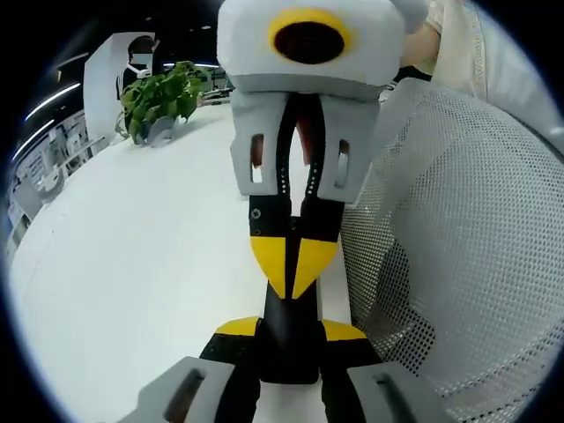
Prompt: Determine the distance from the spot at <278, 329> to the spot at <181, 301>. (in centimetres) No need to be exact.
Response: about 8 cm

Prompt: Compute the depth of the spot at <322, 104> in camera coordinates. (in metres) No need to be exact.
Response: about 0.08 m

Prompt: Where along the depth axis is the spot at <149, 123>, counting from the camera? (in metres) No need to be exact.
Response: about 0.40 m

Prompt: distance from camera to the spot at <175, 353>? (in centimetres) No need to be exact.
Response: about 9 cm

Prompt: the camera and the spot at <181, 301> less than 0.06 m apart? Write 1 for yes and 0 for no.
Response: 0

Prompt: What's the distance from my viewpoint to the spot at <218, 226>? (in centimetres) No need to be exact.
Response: about 20 cm

